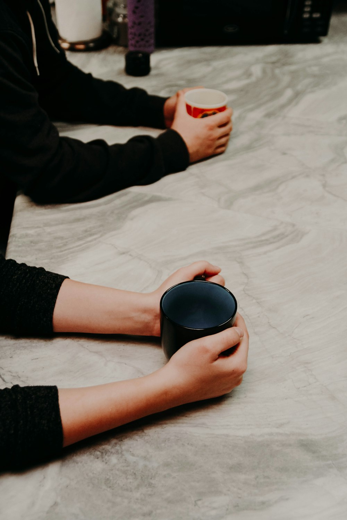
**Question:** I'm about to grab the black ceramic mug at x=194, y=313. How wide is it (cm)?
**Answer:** Roughly 10.1 centimetres.

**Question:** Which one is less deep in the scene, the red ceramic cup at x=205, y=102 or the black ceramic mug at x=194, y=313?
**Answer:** Should be the black ceramic mug.

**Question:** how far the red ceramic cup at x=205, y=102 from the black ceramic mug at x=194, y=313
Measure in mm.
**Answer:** Looks like 620 millimetres.

